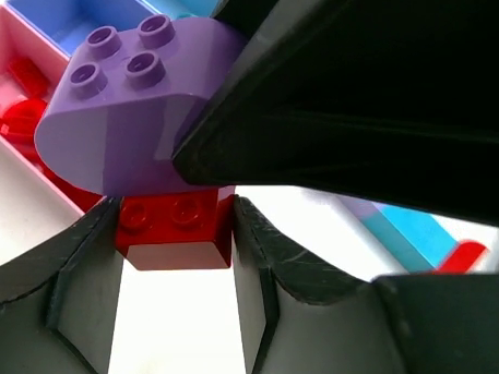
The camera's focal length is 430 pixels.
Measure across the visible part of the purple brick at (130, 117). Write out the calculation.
Actual size ≈ 5.6 cm
Opposite edges: (105, 194), (164, 15)
Apparent size = √((164 − 105)² + (194 − 15)²) = 188 px
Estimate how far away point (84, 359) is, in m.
0.09
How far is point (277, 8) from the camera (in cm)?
7.4
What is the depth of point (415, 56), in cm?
6.6
